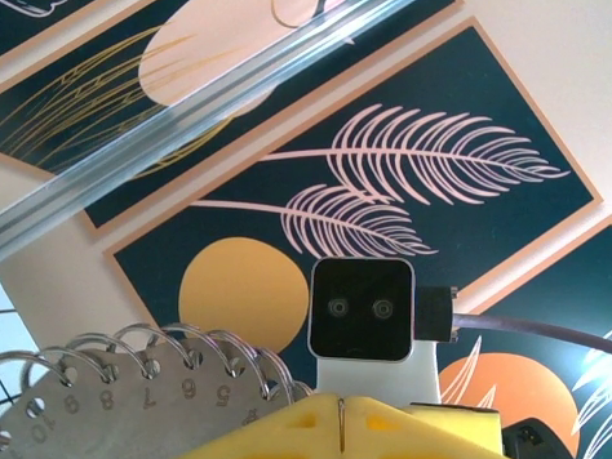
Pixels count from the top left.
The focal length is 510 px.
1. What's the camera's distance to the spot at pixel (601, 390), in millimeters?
about 682 millimeters
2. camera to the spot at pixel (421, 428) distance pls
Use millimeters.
about 75 millimeters
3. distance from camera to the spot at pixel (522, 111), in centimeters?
about 72.1 centimeters
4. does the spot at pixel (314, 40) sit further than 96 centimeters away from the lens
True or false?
false
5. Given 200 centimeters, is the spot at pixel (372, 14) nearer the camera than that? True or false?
true
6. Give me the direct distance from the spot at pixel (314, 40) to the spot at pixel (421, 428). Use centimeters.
about 70.5 centimeters
